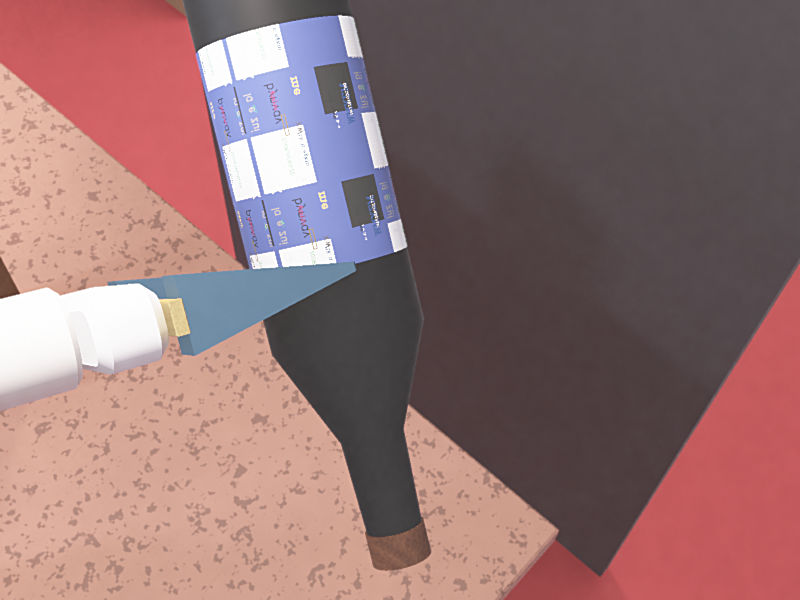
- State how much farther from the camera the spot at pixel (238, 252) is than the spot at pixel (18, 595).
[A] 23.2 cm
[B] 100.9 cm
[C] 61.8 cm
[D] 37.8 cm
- B
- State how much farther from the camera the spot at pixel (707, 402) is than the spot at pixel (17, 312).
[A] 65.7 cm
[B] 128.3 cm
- A
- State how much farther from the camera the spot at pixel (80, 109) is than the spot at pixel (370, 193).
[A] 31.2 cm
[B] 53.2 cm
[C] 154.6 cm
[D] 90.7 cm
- C
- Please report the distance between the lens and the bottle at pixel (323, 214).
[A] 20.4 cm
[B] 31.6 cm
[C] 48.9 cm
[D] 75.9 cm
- C
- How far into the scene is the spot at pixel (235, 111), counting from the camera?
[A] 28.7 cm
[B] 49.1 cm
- B
